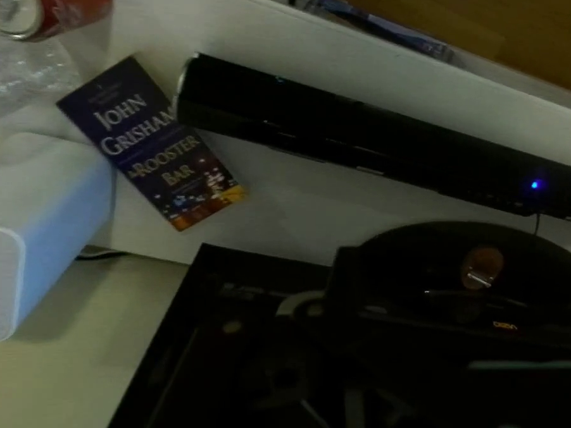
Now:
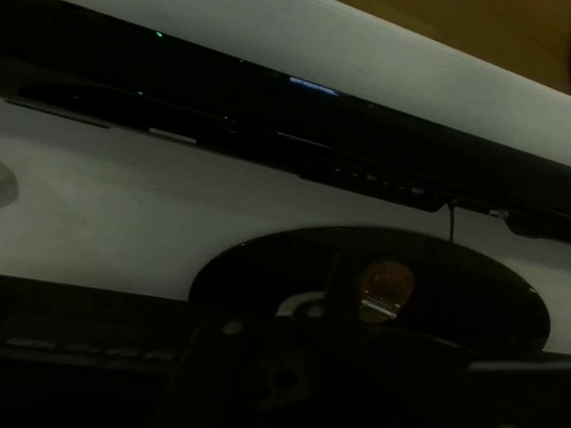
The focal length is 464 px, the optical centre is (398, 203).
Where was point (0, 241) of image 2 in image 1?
[233, 228]
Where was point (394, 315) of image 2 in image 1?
[489, 284]
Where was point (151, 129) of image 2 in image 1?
[358, 166]
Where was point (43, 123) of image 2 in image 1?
[271, 154]
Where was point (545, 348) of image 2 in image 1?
out of view
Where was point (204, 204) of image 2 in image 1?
[364, 206]
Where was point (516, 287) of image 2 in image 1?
out of view
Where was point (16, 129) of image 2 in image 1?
[254, 158]
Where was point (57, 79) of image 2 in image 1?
[309, 138]
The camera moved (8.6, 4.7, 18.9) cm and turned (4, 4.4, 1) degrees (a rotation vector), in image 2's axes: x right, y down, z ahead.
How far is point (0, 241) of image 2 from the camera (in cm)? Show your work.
Match in image 1: (233, 228)
Lens distortion: small
Corrected for the turn = (233, 228) rotated by (-4, -4.4, -1) degrees = (191, 265)
Parallax in x = 191 - 0 = 191 px
Pixels from centre = 191 - 398 = -207 px
Depth = (focal length × move right - pixels from centre × move ahead) / parallax = (464 × 8.6 - (-207) × 18.9) / 191 = (3990.4 - (-3912.3)) / 191 = 7902.7 / 191 = 41.4 cm
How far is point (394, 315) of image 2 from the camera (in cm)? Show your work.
Match in image 1: (489, 284)
Lens distortion: small
Corrected for the turn = (489, 284) rotated by (-4, -4.4, -1) degrees = (455, 315)
Parallax in x = 455 - 394 = 61 px
Pixels from centre = 455 - 398 = 57 px
Depth = (focal length × move right - pixels from centre × move ahead) / parallax = (464 × 8.6 - 57 × 18.9) / 61 = (3990.4 - 1077.3) / 61 = 2913.1 / 61 = 47.8 cm
